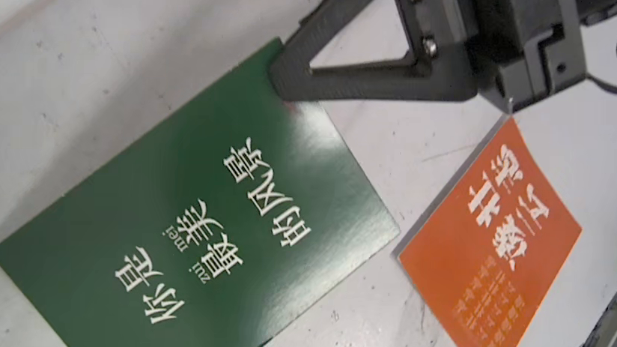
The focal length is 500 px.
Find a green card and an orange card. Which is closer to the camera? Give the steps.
Green card: pixel (174, 262), depth ≈ 20.7 cm
Orange card: pixel (483, 255), depth ≈ 32.3 cm
Depths: 20.7 < 32.3
Closer: green card
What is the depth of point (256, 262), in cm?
21.2
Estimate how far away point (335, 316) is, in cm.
26.8
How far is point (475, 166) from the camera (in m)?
0.332
